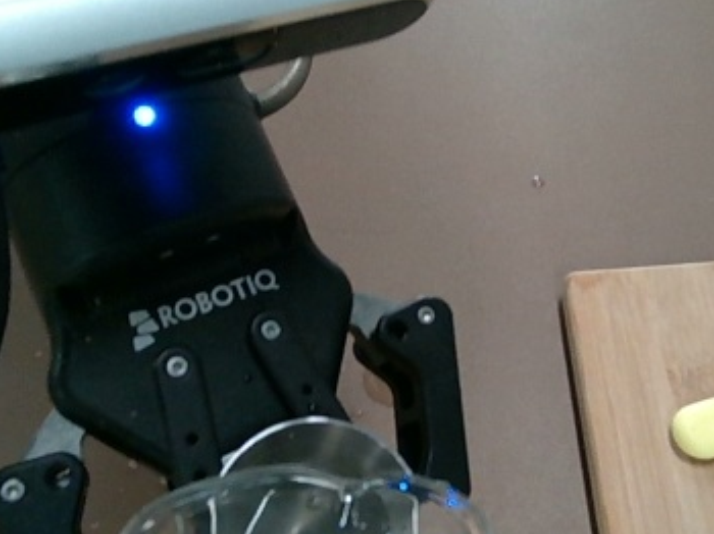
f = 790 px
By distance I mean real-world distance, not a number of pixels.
From the point at (274, 123) to the point at (137, 347) it is 29.5 cm.
From the point at (423, 80) to the point at (547, 66) it is 7.1 cm.
From the point at (437, 86) to the point at (17, 516) it is 34.7 cm.
From where the picture was taken, the point at (437, 86) is about 45.2 cm away.
The point at (17, 516) and the point at (547, 66) differ in depth, and the closer of them is the point at (17, 516).
